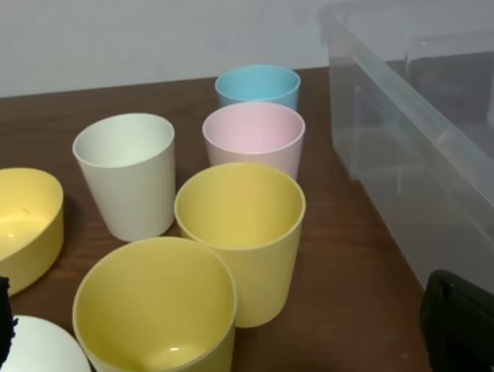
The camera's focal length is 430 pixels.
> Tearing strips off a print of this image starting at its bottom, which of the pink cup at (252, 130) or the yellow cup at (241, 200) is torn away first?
The yellow cup.
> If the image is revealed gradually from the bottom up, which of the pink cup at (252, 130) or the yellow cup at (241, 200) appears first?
The yellow cup.
